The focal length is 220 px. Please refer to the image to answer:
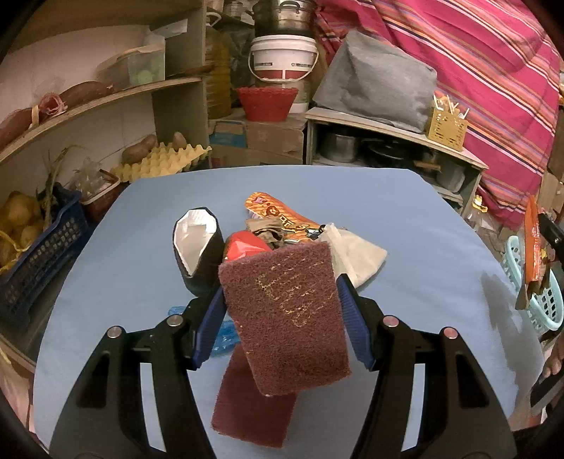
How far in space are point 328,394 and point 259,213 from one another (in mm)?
247

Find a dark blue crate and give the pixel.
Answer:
[38, 254]

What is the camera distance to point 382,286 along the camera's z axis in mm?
231

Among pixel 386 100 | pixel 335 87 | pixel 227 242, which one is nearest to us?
pixel 227 242

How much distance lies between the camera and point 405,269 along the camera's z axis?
0.821ft

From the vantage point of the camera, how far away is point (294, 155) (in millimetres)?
679

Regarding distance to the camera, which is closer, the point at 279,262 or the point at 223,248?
the point at 279,262

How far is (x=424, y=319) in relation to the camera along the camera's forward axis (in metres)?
0.191

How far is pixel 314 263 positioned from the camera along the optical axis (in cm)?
9.5

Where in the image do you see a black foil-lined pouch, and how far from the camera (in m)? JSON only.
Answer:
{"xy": [197, 248], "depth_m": 0.174}

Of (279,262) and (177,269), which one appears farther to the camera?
(177,269)

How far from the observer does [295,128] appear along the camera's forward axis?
64.3 centimetres

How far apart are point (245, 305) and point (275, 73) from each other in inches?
37.54

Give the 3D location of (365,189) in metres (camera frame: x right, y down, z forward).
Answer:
(0.164, -0.068, 0.402)

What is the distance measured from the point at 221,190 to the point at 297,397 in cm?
33.7

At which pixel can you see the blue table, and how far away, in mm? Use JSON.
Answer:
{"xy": [141, 248], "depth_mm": 268}

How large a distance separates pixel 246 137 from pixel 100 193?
501 millimetres

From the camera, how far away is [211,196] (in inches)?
14.36

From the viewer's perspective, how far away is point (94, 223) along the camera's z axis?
39.3 cm

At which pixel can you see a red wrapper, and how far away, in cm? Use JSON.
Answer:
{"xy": [244, 248], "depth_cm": 18.9}

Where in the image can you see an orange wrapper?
(275, 211)

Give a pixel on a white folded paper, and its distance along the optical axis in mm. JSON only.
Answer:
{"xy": [356, 257], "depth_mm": 232}

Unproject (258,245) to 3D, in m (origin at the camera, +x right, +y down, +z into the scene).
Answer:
(-0.022, 0.019, 0.203)
